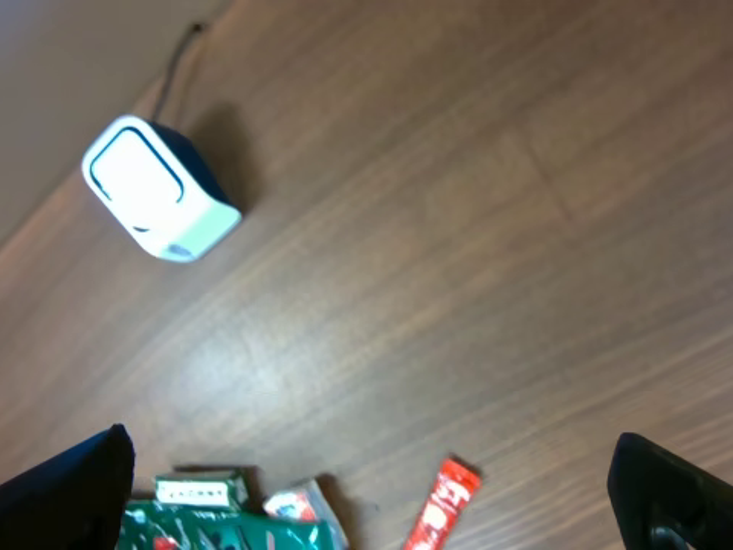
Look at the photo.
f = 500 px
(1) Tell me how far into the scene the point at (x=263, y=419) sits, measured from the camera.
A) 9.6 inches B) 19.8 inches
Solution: B
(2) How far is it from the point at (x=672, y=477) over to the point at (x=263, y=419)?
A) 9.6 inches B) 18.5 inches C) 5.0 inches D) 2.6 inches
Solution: B
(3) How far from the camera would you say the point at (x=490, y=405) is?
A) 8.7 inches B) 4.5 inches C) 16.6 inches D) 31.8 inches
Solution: C
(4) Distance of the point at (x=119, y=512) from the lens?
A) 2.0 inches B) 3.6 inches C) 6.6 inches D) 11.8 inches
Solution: B
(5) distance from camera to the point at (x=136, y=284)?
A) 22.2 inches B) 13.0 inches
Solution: A
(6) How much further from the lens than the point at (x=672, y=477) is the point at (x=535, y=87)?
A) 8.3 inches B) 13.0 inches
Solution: B
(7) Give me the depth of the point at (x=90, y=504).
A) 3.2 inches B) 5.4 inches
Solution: A
